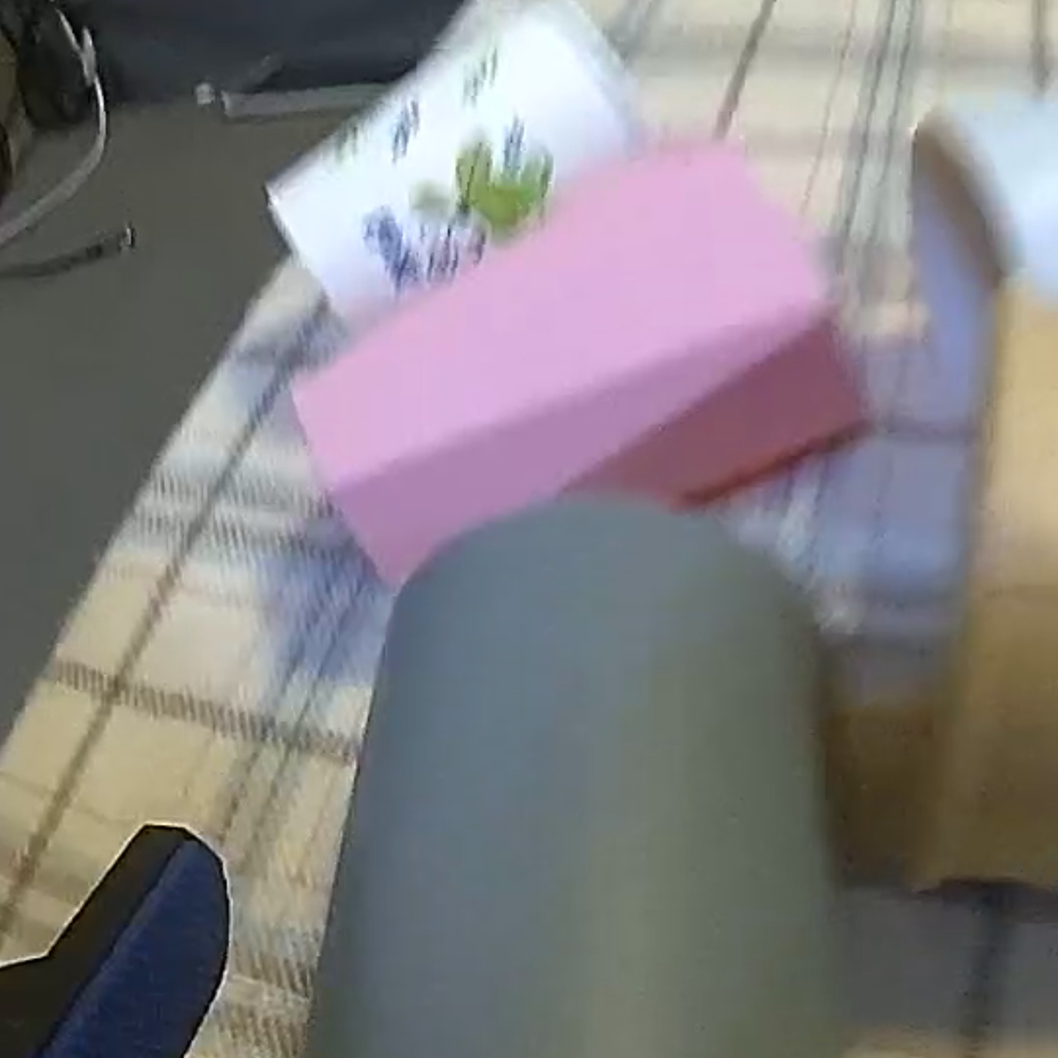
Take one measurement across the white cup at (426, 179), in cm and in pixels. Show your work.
Actual size ≈ 8.4 cm
Edge pixels: (305, 267), (611, 46)
Apparent size = √((611 − 305)² + (267 − 46)²) = 377 px
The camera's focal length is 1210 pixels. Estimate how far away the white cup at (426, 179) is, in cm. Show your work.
Depth = focal length × actual size / apparent size = 1210 × 8.4 / 377 = 27.0 cm
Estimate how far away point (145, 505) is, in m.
0.282
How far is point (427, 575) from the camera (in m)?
0.167
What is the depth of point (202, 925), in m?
0.103
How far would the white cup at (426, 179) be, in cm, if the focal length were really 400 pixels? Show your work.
Depth = focal length × actual size / apparent size = 400 × 8.4 / 377 = 8.9 cm
